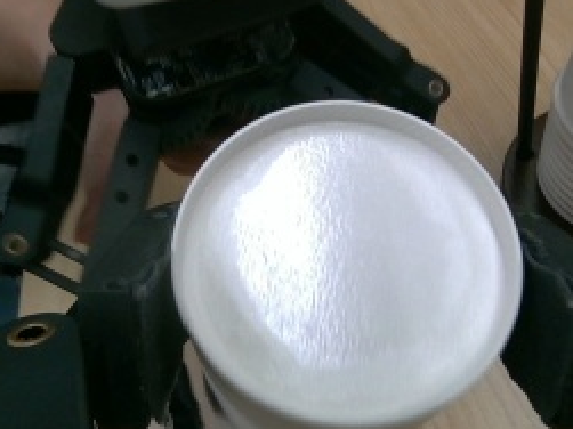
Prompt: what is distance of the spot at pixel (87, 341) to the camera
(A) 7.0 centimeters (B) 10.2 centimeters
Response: A

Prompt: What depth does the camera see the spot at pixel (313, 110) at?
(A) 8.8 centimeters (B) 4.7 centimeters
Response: A

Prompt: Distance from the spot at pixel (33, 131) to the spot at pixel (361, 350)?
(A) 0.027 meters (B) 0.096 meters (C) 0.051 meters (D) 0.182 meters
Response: B

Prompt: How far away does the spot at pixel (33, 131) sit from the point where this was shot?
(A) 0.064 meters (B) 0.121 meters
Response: B

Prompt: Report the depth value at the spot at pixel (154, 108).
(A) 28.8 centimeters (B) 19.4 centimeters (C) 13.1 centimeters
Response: C

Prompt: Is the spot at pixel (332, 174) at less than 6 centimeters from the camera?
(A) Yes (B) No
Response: B

